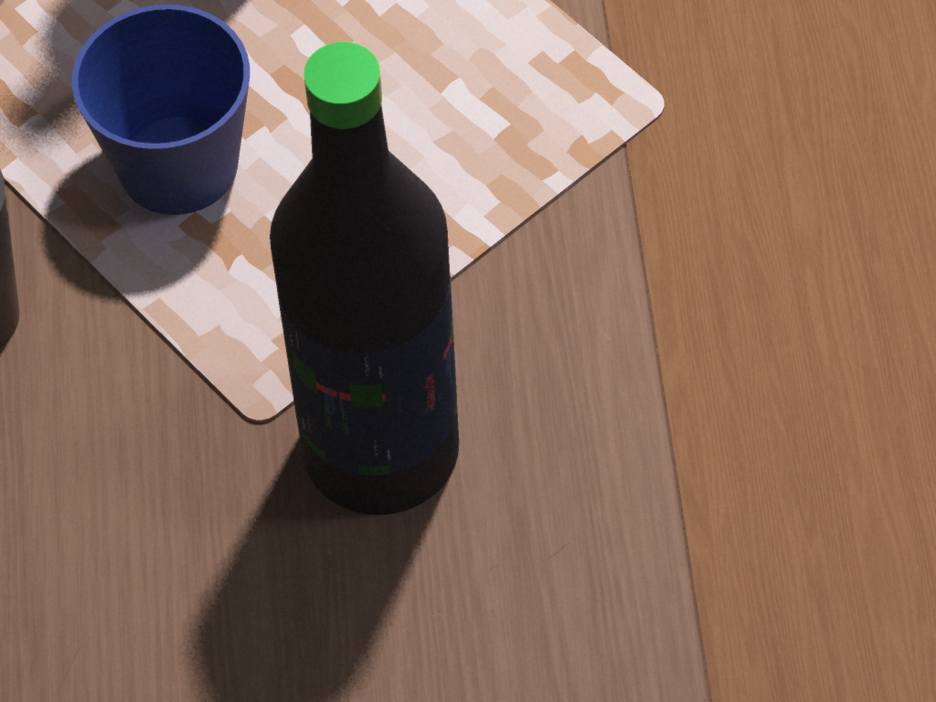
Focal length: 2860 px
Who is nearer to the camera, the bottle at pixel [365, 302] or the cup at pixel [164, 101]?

The bottle

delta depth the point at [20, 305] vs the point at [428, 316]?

0.6 feet

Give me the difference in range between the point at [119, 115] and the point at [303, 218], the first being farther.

0.9 feet

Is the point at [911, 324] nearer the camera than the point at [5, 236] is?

No

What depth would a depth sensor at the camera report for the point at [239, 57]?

4.6 feet

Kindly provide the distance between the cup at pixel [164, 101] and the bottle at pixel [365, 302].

1.0 feet

